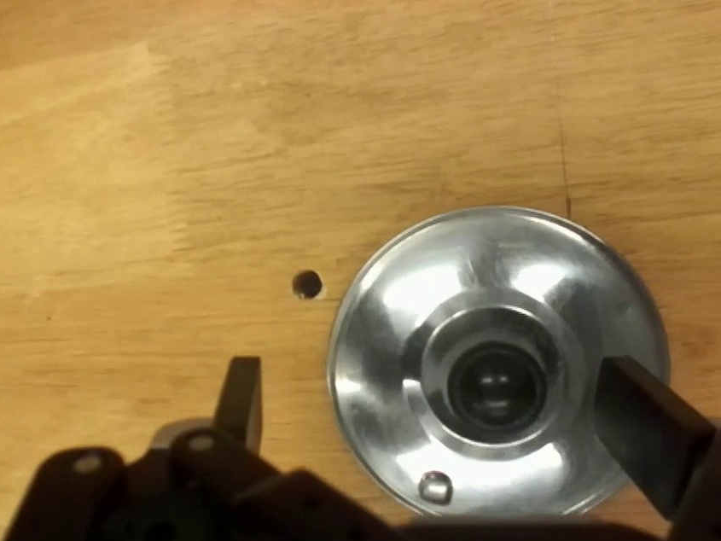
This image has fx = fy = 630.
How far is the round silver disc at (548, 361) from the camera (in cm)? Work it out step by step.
True size: about 9.5 cm
Endpoints: (328, 361), (668, 361)
Size in pixels = 668 - 328 = 340 px
Depth = focal length * true size / size in pixels = 630 * 9.5 / 340 = 17.6 cm
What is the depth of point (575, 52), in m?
0.18
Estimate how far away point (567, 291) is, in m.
0.17
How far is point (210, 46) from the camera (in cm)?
20.0
